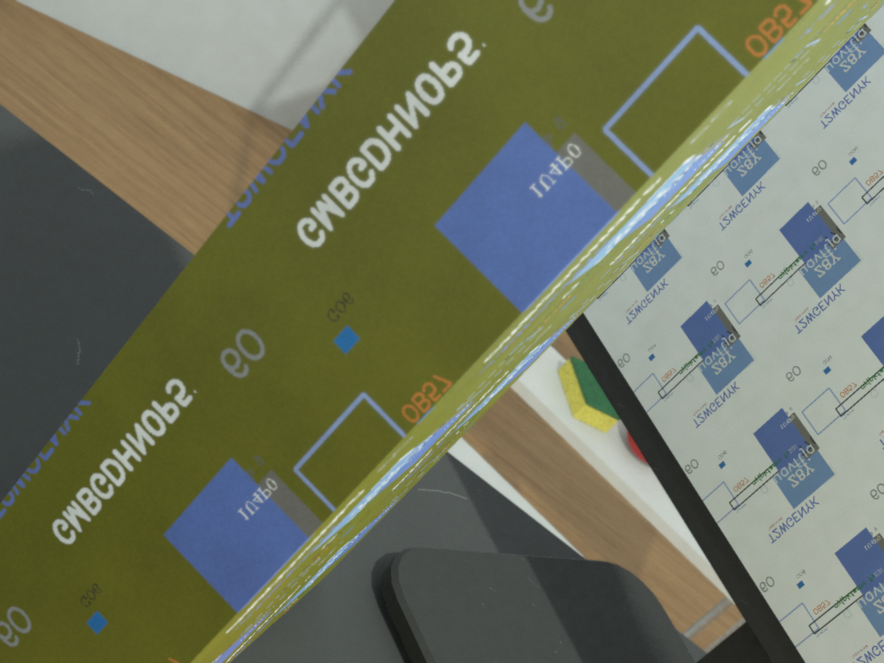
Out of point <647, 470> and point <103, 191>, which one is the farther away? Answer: point <647, 470>
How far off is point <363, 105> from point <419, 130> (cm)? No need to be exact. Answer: approx. 1 cm
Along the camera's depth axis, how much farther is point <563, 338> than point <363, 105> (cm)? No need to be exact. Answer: approx. 295 cm
